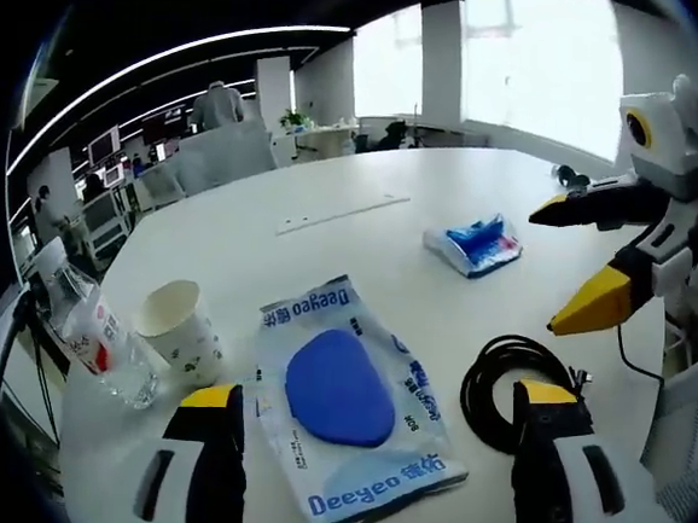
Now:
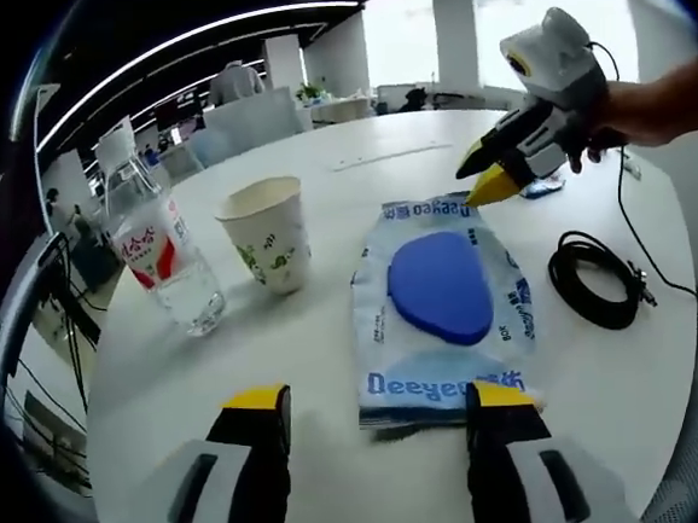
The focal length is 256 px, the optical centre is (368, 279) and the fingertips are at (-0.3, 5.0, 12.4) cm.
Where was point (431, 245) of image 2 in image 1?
[320, 350]
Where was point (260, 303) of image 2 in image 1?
[184, 391]
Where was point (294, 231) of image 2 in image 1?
[196, 344]
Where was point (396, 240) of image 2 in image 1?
[285, 352]
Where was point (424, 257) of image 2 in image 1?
[316, 366]
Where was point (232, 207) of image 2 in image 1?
[147, 318]
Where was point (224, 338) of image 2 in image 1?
[160, 417]
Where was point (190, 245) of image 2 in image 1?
[120, 341]
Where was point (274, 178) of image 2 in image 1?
[186, 279]
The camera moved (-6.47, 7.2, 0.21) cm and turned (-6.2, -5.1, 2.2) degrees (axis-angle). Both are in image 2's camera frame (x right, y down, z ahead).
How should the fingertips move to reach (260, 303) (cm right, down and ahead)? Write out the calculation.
Match in image 1: (184, 391)
Lens distortion: too large to triangulate
Depth: about 20.4 cm
Right of the camera: about -9.3 cm
Down from the camera: about 2.1 cm
From the fingertips = (right, down, depth) - fingertips = (-9.3, 2.1, 20.4) - (-0.3, 5.0, 12.4) = (-9.0, -2.9, 8.0) cm
Is that point where the fingertips would close? no
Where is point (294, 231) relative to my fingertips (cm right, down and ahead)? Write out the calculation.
Match in image 1: (196, 344)
Lens distortion: too large to triangulate
Depth: about 17.7 cm
Right of the camera: about -5.4 cm
Down from the camera: about -3.4 cm
From the fingertips = (right, down, depth) - fingertips = (-5.4, -3.4, 17.7) - (-0.3, 5.0, 12.4) = (-5.1, -8.4, 5.3) cm
Is that point where the fingertips would close? no
